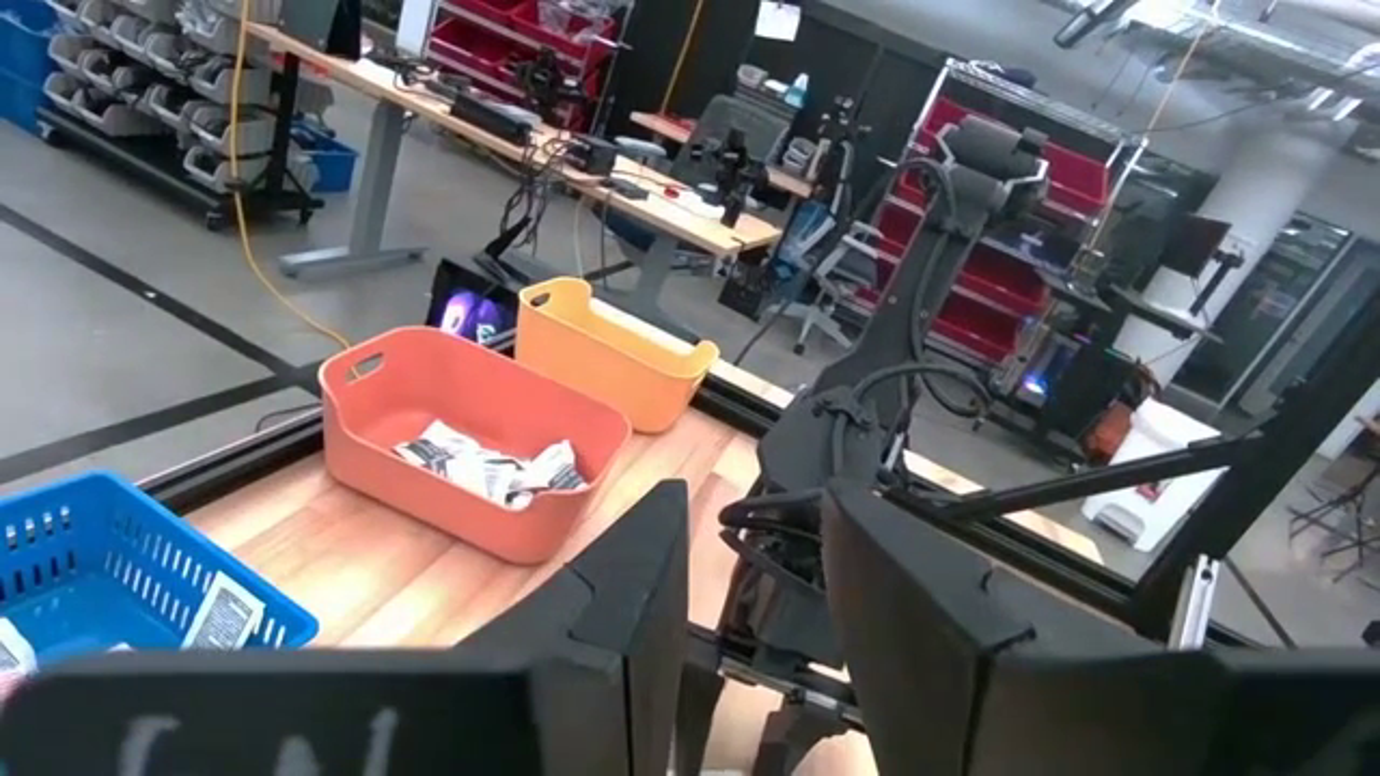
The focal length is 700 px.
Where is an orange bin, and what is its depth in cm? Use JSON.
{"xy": [415, 378], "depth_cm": 56.7}
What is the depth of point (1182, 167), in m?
3.963
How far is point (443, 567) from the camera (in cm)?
45.4
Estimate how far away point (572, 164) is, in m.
2.094
